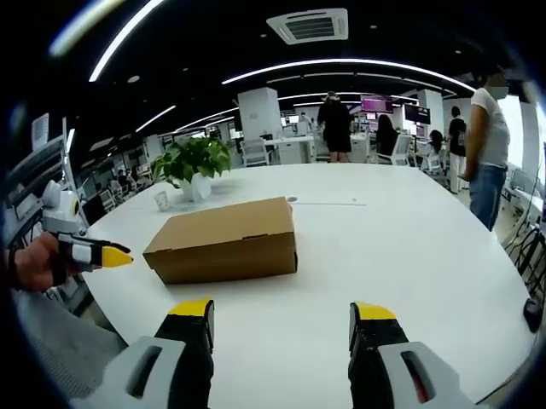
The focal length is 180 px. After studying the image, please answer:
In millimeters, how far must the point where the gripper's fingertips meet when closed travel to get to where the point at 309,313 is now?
143

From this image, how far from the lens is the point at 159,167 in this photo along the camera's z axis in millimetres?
630

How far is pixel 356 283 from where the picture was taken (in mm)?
274

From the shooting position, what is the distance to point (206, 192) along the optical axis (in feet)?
2.641

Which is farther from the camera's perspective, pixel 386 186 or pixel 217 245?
pixel 386 186

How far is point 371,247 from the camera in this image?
346mm

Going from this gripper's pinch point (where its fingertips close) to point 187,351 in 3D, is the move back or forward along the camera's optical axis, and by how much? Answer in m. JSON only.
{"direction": "back", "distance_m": 0.074}

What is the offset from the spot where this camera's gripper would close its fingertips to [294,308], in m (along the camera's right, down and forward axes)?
(0.009, 0.080, 0.124)

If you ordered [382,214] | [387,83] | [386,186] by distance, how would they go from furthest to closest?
[387,83] → [386,186] → [382,214]

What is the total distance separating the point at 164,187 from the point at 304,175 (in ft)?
3.846

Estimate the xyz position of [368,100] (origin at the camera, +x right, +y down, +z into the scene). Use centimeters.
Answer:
(157.6, -217.1, 247.1)

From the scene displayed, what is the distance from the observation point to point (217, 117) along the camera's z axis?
16.988 feet

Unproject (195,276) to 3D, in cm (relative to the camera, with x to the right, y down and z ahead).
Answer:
(-16.5, 11.1, 30.9)

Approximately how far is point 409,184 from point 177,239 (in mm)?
848

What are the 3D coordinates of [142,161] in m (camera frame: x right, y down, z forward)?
(-4.745, -1.982, 4.570)

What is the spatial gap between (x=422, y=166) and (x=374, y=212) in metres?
2.892

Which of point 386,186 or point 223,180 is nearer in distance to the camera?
point 386,186

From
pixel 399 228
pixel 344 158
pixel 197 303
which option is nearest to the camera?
pixel 197 303

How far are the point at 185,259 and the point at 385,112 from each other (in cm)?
366.7

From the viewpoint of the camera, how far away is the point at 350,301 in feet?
0.802

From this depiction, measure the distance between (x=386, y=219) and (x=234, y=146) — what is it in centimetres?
560.1

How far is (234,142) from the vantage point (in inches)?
208.76

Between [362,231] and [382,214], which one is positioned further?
[382,214]

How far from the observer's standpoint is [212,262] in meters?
0.295

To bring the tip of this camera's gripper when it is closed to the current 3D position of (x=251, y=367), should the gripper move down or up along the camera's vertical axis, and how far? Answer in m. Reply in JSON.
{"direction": "down", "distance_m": 0.133}

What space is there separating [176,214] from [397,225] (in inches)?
31.16

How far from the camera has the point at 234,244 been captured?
281 mm
